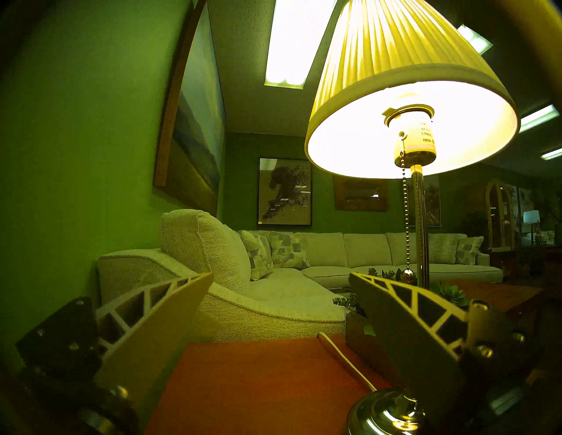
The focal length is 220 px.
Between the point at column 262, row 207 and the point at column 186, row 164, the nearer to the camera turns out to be the point at column 186, row 164.
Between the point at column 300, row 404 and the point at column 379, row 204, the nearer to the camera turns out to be the point at column 300, row 404.
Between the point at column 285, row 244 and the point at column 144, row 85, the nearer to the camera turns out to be the point at column 144, row 85.
